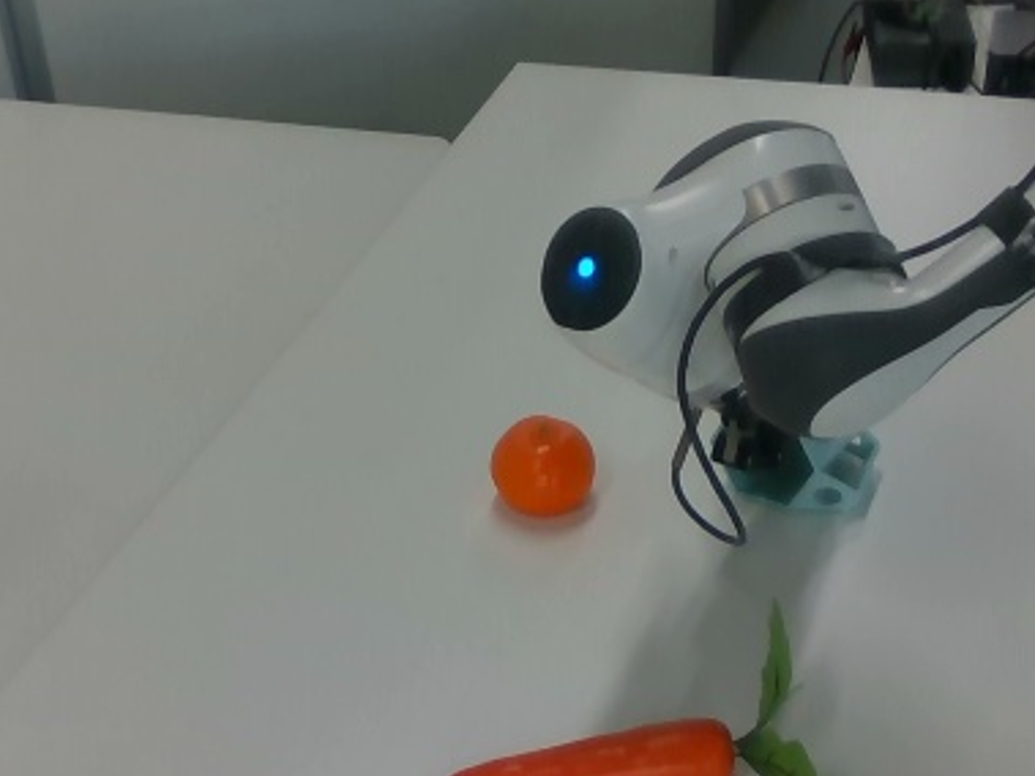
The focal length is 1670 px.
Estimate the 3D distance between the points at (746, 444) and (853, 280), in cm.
27.6
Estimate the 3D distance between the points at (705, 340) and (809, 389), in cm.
10.1
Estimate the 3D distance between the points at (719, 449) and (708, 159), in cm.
26.5
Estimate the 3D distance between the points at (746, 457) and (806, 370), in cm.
26.2
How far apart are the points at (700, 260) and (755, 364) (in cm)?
6.7
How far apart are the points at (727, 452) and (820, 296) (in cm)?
27.0
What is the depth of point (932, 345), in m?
0.86
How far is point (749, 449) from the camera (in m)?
1.13
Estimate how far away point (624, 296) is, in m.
0.90
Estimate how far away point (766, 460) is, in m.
1.15
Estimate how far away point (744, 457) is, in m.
1.12
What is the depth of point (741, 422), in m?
1.11
